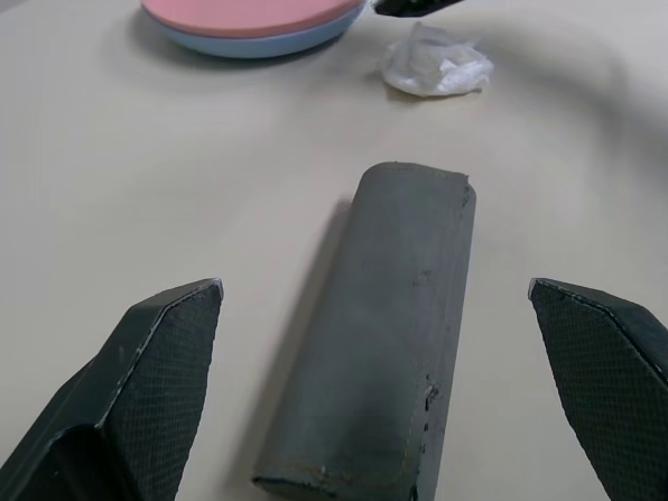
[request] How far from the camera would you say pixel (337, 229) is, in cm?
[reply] I'd say 22.9 centimetres.
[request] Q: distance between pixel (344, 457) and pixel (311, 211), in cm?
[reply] I'd say 13.7 centimetres.
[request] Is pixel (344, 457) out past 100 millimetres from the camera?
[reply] yes
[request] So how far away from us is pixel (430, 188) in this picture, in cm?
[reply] I'd say 19.8 centimetres.
